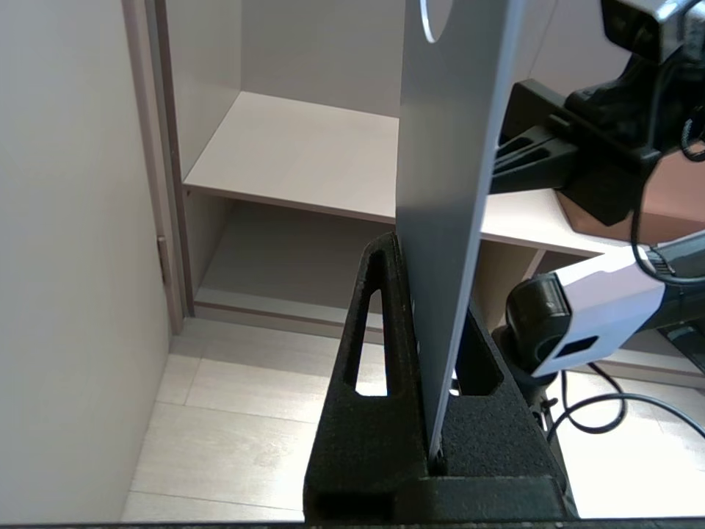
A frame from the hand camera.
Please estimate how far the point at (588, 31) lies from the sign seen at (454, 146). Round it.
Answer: 133 cm.
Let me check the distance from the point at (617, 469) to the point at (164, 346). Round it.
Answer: 107 cm.
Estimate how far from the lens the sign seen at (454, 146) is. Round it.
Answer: 7 cm.
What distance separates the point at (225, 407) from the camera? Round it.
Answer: 103 cm.
